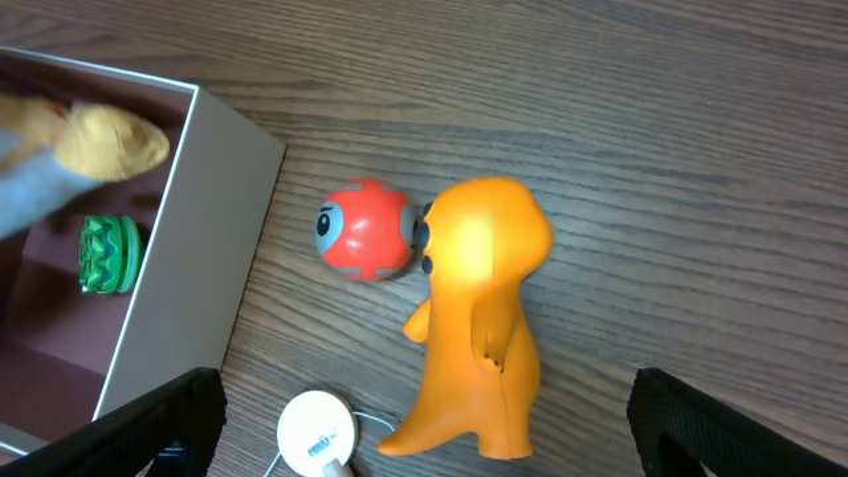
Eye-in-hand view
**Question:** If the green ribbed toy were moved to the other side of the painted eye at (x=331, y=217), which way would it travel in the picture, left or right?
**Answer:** right

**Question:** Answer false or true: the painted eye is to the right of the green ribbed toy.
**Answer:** true

